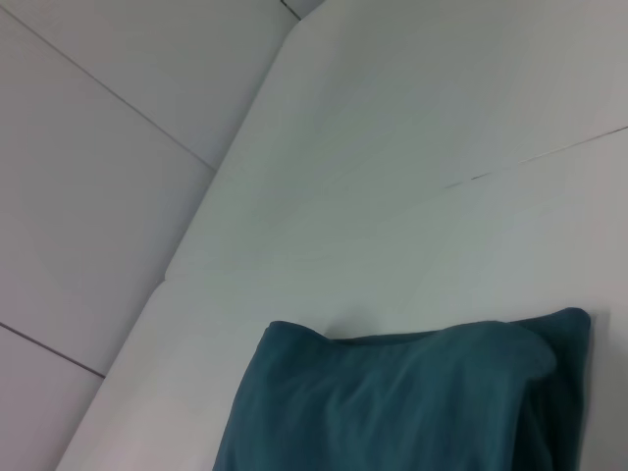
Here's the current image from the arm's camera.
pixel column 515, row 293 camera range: 36.5 centimetres
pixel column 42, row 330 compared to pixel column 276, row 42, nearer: Pixel column 42, row 330
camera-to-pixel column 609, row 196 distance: 35.3 centimetres
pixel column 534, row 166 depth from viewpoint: 41.9 centimetres
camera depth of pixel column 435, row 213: 47.7 centimetres
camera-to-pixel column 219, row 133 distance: 109.9 centimetres
